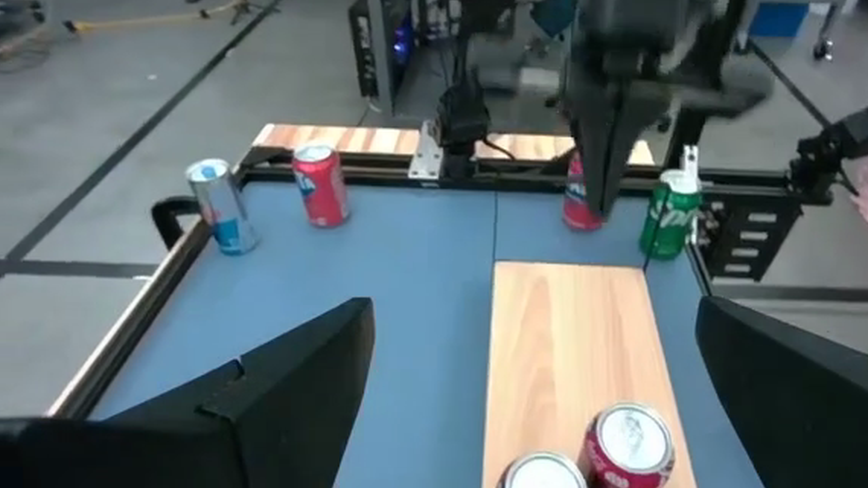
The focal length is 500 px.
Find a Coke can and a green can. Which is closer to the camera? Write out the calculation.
Coke can: at (629, 449), depth ≈ 35.6 cm
Green can: at (676, 197), depth ≈ 65.3 cm
Compare the depths: 35.6 < 65.3
Answer: Coke can
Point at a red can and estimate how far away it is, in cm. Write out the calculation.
Location: (319, 173)
Endpoints: (311, 143), (330, 227)
Apparent size = √((330 − 311)² + (227 − 143)²) = 86 px
Physical size ≈ 12.9 cm
Distance = focal length × physical size / apparent size = 500 × 12.9 / 86 = 75.0 cm
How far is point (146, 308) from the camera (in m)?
0.628
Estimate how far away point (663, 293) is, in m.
0.695
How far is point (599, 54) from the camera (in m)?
0.297
